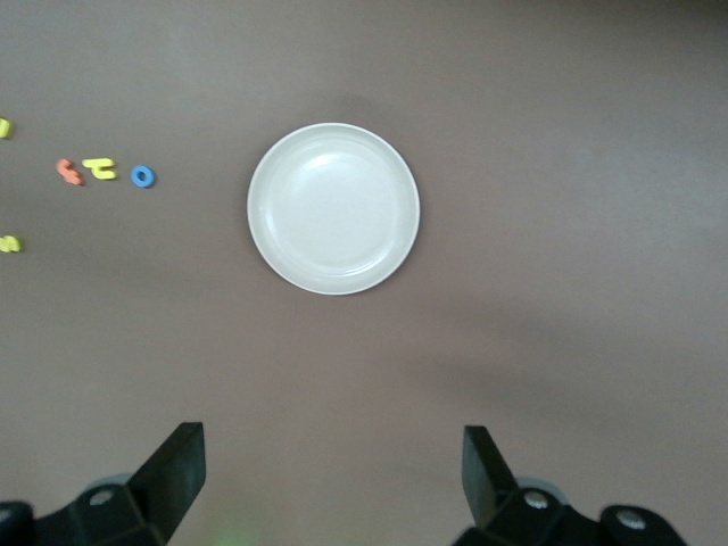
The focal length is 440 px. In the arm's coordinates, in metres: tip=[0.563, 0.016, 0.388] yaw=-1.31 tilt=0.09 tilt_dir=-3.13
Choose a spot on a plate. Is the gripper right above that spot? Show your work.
Plate: pixel (332, 196)
Spot straight below the gripper: (361, 260)
Error right in the picture ≈ -0.033 m
Error up in the picture ≈ 0.078 m
Picture right, in the arm's axes = (cos(yaw), sin(yaw)) = (cos(-1.31), sin(-1.31)) = (0.258, -0.966)
Picture up, in the arm's axes = (-sin(yaw), cos(yaw)) = (0.966, 0.258)
Move = error right × picture right + error up × picture up = -0.033 × (0.258, -0.966) + 0.078 × (0.966, 0.258) = (0.067, 0.052) m
Goal = tip + move = (0.563, 0.016) + (0.067, 0.052) = (0.630, 0.068) m
Distance to move = √(0.067² + 0.052²) = 0.085 m
Lined up (within 0.02 m)? 0.085 ≥ 0.02, so no
